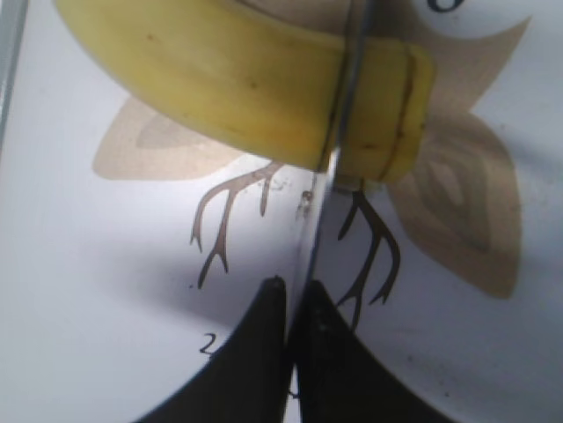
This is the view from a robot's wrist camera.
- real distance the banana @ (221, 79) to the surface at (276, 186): 4 cm
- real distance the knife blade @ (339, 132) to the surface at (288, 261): 5 cm
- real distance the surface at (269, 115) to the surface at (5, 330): 11 cm
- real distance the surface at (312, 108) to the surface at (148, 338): 9 cm
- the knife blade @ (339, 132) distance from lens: 8 cm
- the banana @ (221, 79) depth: 8 cm
